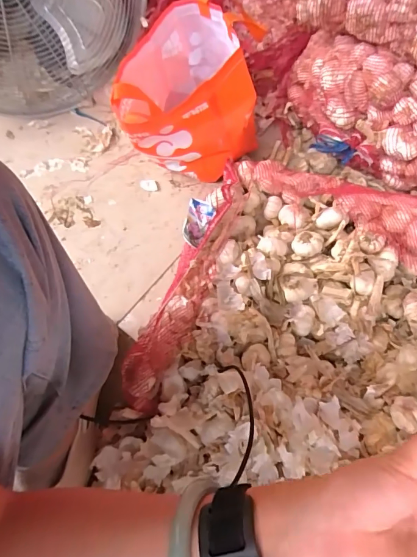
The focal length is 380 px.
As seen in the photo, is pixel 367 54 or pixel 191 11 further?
pixel 191 11

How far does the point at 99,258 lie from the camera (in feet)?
2.41

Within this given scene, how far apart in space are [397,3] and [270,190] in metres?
0.32

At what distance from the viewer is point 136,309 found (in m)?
0.69

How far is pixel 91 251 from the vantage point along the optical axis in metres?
0.74

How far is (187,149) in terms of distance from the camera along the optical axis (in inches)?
26.76

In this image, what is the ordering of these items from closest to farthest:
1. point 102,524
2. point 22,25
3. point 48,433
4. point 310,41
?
point 102,524
point 48,433
point 310,41
point 22,25

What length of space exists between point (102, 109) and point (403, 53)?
2.196ft

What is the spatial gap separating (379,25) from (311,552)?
0.62 meters

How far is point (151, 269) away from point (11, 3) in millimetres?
586

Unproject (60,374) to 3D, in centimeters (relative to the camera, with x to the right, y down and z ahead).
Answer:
(-15.2, 9.6, 41.3)

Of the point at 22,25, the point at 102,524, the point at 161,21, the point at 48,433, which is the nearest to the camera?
the point at 102,524

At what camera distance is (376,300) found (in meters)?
0.54

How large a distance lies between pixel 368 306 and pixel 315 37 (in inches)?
20.48

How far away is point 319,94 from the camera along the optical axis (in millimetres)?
628

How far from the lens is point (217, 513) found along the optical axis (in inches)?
10.01

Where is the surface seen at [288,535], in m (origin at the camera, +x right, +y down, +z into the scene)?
(0.049, 0.153, 0.241)

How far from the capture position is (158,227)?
74.9cm

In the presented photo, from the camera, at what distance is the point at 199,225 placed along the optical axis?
1.989ft

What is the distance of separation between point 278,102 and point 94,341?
0.60 meters

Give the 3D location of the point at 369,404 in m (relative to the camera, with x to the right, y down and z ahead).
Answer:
(0.212, 0.163, 0.499)

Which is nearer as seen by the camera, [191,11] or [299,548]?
[299,548]

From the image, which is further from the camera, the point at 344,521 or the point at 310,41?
the point at 310,41
